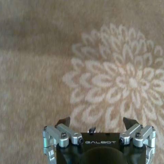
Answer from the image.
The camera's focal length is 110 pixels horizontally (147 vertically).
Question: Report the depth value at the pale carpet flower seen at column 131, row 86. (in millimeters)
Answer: 349 millimetres

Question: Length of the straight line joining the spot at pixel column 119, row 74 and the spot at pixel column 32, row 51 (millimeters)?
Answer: 281 millimetres

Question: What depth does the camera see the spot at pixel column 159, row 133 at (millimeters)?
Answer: 301 millimetres

